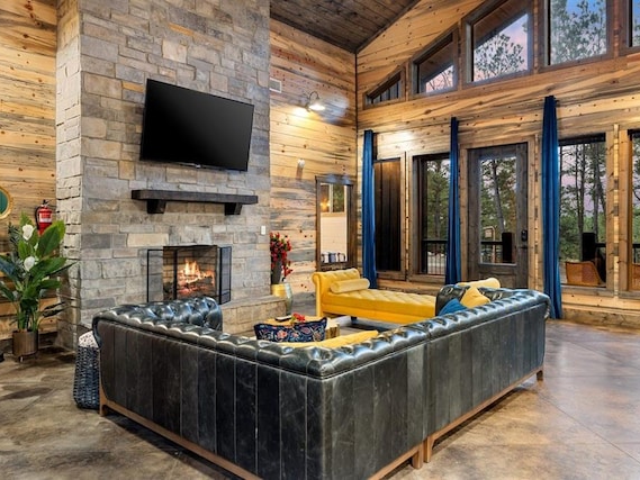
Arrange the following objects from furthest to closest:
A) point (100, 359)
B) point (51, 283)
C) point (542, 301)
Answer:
point (51, 283) > point (542, 301) > point (100, 359)

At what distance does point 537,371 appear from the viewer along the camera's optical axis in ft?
13.3

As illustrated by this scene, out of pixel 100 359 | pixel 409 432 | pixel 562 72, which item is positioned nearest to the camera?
pixel 409 432

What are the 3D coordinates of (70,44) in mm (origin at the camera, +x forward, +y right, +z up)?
(5013, -2631, 2062)

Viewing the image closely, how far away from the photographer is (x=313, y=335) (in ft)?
11.5

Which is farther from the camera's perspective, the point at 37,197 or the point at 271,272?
the point at 271,272

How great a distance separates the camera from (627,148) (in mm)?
6419

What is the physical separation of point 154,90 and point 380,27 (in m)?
5.05

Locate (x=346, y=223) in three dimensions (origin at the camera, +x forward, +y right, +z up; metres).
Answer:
(9.23, 0.51, 0.32)

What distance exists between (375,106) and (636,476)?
740 cm

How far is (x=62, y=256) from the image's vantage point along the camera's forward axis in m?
5.05

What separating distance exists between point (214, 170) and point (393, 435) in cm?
452

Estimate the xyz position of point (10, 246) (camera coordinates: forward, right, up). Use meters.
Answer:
(4.92, -3.21, -0.07)

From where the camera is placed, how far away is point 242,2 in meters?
6.44

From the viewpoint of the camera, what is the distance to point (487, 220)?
306 inches

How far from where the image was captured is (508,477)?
258cm

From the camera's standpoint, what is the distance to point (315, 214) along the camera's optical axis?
838cm

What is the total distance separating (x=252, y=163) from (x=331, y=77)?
3017mm

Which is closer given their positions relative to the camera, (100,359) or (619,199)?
(100,359)

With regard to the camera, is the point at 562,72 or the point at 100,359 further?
the point at 562,72

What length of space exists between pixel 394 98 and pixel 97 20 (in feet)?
17.4

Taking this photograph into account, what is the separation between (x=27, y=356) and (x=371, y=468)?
157 inches

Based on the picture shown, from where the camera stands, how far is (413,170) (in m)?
8.54
